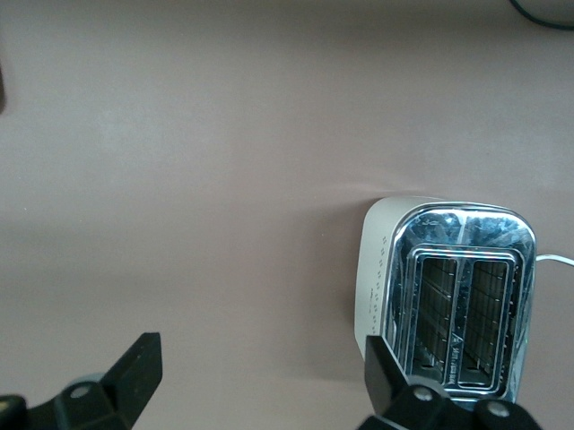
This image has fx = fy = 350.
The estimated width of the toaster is two hundred eight millimetres.
